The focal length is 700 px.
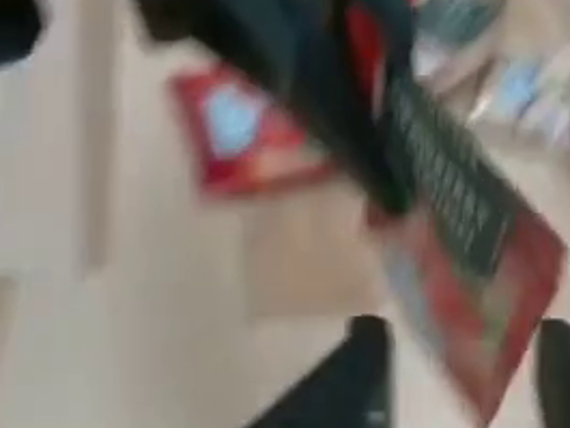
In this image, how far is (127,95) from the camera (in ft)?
0.95

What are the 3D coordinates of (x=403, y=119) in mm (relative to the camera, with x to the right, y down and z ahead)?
(24, -19, 137)

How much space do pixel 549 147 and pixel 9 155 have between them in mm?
211

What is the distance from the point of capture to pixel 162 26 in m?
0.17

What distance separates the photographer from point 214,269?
9.54 inches

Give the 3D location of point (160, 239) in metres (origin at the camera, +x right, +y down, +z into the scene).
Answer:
(-0.041, 0.009, 0.249)

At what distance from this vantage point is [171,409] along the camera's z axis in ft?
0.70

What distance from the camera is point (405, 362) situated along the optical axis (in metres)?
0.22

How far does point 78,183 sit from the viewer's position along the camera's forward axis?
26.2cm

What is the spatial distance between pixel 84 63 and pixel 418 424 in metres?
0.20

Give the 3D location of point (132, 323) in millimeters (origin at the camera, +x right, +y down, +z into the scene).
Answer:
(-46, 34, 229)

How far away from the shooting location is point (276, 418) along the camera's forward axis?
73 millimetres

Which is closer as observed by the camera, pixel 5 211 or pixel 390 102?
pixel 390 102

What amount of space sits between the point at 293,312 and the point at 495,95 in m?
0.14

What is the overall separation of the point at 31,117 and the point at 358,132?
0.575ft

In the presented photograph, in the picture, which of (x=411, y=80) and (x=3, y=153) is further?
(x=3, y=153)

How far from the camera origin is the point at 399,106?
0.14 metres

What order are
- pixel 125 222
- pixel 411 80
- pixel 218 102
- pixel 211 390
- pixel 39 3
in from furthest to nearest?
1. pixel 218 102
2. pixel 125 222
3. pixel 211 390
4. pixel 39 3
5. pixel 411 80

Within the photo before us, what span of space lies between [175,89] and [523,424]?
0.18 metres

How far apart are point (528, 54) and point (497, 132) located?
0.194ft

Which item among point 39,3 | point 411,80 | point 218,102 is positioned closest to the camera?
point 411,80

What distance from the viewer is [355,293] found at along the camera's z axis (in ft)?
0.79

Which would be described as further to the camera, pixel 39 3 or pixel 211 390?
pixel 211 390
